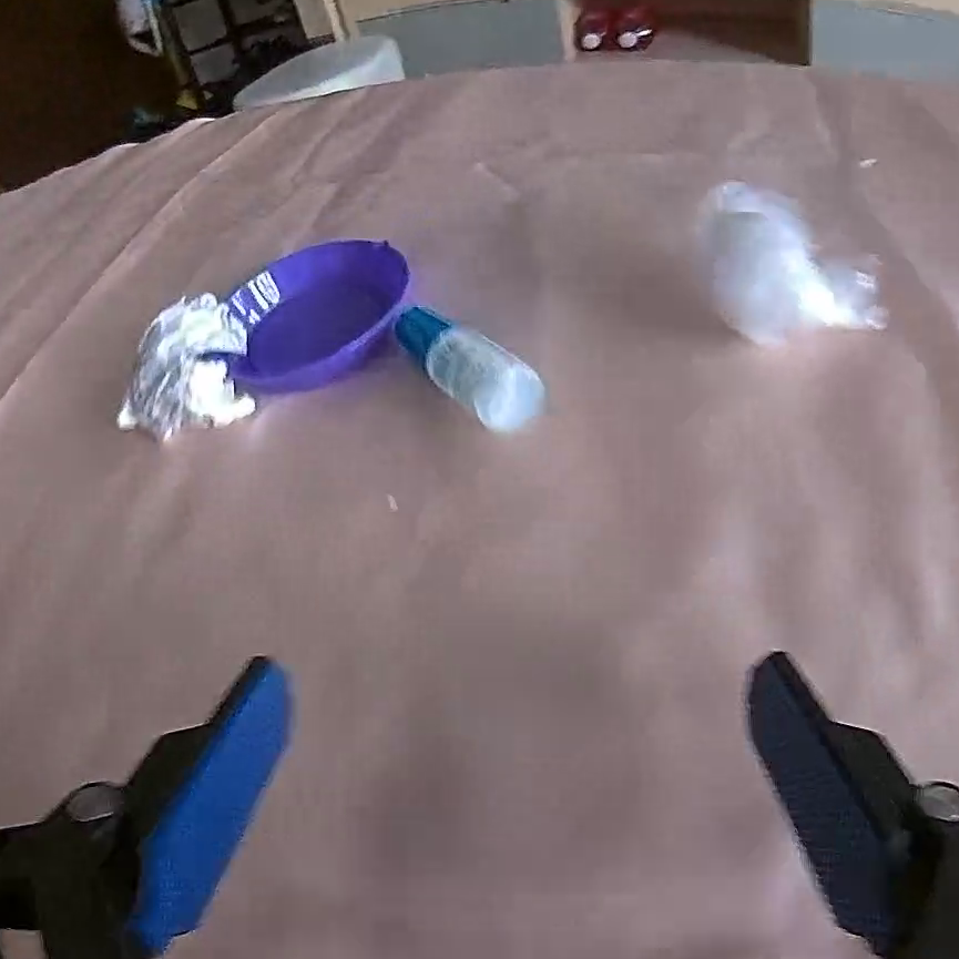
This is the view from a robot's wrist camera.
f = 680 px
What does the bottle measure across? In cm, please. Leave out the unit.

1.9

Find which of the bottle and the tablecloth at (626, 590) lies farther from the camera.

bottle

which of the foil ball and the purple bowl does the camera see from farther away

purple bowl

